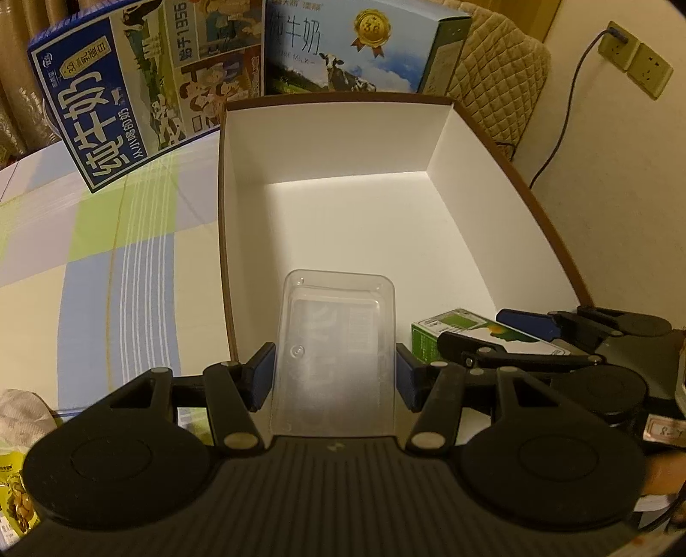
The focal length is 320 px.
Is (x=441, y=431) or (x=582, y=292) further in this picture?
(x=582, y=292)

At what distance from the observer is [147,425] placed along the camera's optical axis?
5.8cm

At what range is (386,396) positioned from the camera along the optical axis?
0.124 meters

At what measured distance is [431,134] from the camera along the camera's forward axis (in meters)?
0.341

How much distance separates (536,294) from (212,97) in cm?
43.3

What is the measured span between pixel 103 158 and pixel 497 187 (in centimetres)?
44.8

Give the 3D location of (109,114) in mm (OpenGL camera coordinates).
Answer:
(-259, 181, -265)

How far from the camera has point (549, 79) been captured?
1.712 ft

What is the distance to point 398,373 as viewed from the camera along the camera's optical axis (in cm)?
12.7

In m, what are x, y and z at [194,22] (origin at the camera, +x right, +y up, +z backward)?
(-0.156, 0.276, -0.247)

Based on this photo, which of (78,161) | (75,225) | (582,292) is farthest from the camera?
(75,225)

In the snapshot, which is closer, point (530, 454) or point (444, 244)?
point (530, 454)

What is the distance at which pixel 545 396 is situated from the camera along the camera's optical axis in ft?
0.229

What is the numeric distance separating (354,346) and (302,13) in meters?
0.395

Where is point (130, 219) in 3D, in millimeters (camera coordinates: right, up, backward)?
(-238, 62, -312)

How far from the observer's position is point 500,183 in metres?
0.266

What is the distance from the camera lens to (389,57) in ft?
0.958

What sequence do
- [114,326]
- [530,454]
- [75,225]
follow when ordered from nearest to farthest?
[530,454], [114,326], [75,225]

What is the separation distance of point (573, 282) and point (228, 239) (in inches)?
10.13

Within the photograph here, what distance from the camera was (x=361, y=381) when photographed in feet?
0.415

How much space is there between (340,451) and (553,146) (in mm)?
810

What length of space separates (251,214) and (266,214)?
0.016m

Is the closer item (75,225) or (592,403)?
(592,403)
